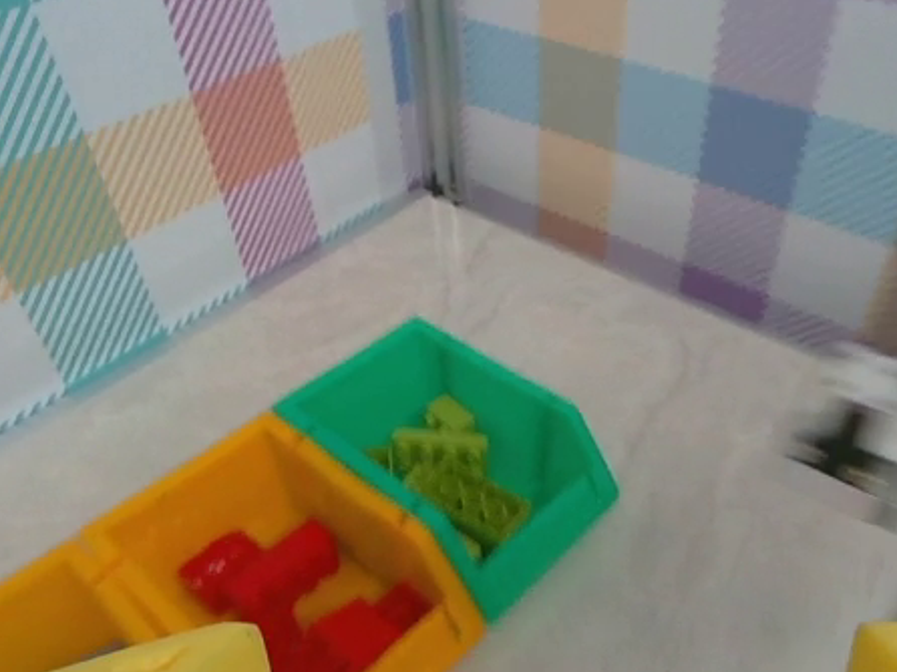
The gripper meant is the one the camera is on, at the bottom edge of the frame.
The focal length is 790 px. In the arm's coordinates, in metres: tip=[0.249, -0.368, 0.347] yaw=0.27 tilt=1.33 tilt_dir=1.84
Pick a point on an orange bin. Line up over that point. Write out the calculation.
Orange bin: pixel (367, 668)
Where the gripper would land: below the image
Error right in the image ≈ -0.085 m
Error up in the image ≈ 0.157 m
Image right, in the arm's axes = (cos(yaw), sin(yaw)) = (cos(0.27), sin(0.27)) = (0.964, 0.267)
Image up, in the arm's axes = (-sin(yaw), cos(yaw)) = (-0.267, 0.964)
Move = error right × image right + error up × image up = -0.085 × (0.964, 0.267) + 0.157 × (-0.267, 0.964) = (-0.124, 0.129) m
New position = tip + move = (0.249, -0.368) + (-0.124, 0.129) = (0.125, -0.239) m
Length of the move = √((-0.124)² + 0.129²) = 0.179 m
Already lined up (within 0.02 m)? 0.179 ≥ 0.02, so no
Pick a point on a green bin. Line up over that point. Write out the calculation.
Green bin: pixel (554, 477)
Where the gripper would land: below the image
Error right in the image ≈ 0.009 m
Error up in the image ≈ 0.302 m
Image right, in the arm's axes = (cos(yaw), sin(yaw)) = (cos(0.27), sin(0.27)) = (0.964, 0.267)
Image up, in the arm's axes = (-sin(yaw), cos(yaw)) = (-0.267, 0.964)
Move = error right × image right + error up × image up = 0.009 × (0.964, 0.267) + 0.302 × (-0.267, 0.964) = (-0.072, 0.294) m
New position = tip + move = (0.249, -0.368) + (-0.072, 0.294) = (0.177, -0.074) m
Length of the move = √((-0.072)² + 0.294²) = 0.303 m
Already lined up (within 0.02 m)? 0.303 ≥ 0.02, so no
